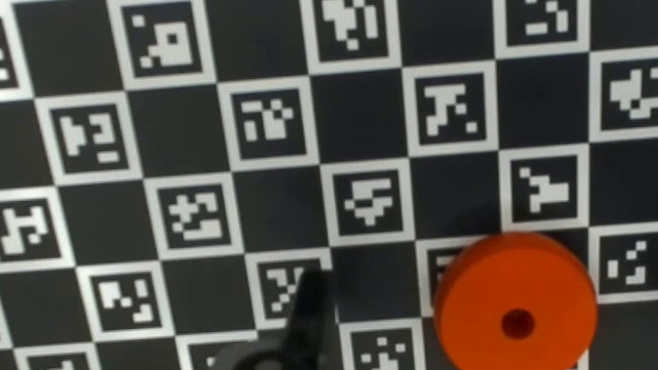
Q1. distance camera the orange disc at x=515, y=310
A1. Roughly 164 mm.

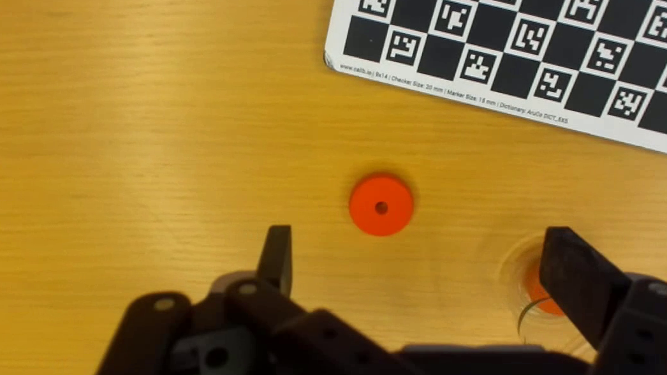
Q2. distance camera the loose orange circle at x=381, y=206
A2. Roughly 272 mm.

